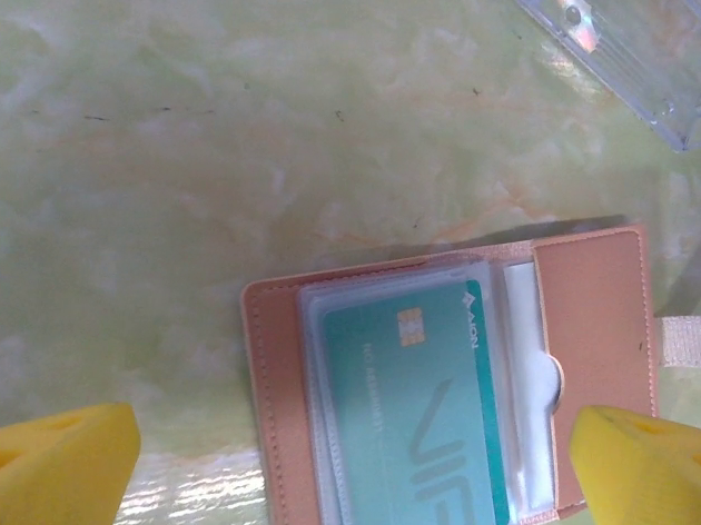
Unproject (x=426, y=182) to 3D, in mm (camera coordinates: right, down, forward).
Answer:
(26, -27, 148)

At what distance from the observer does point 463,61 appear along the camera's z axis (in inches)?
6.03

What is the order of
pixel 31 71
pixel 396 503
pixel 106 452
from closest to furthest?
1. pixel 106 452
2. pixel 31 71
3. pixel 396 503

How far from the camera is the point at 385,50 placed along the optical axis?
14.2 cm

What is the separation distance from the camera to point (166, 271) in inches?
4.69

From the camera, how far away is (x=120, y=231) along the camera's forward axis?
11.5cm

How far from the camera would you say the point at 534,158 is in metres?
0.164

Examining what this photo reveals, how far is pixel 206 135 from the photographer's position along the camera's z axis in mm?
123

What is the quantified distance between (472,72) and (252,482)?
0.501ft

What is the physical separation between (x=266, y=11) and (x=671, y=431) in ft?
0.464

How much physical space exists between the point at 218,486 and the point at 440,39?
15.9 cm

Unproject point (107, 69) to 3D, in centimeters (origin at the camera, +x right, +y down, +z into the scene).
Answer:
(-6.4, -5.1, 11.4)

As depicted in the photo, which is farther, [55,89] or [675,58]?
[675,58]

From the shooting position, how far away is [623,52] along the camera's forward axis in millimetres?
181

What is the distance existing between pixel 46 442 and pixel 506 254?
141 millimetres

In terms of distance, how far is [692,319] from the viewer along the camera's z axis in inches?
7.55
